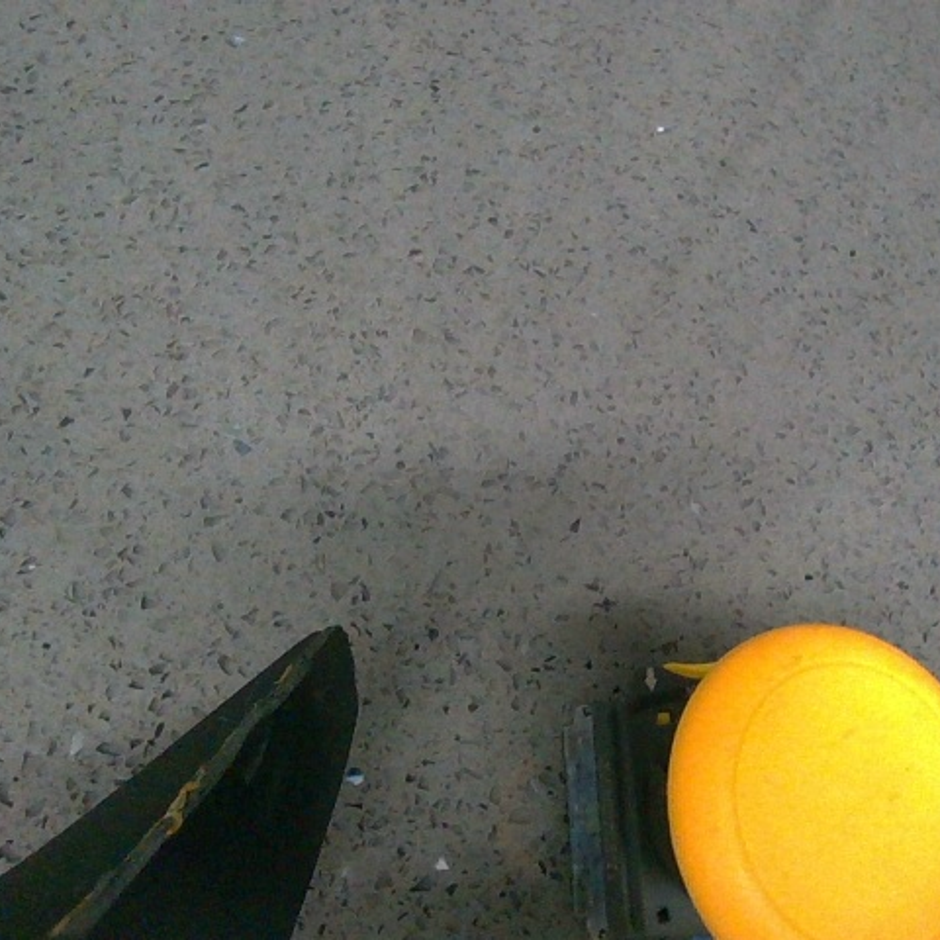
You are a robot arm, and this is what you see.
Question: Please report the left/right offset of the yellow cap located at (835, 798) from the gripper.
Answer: Right 1.6 centimetres

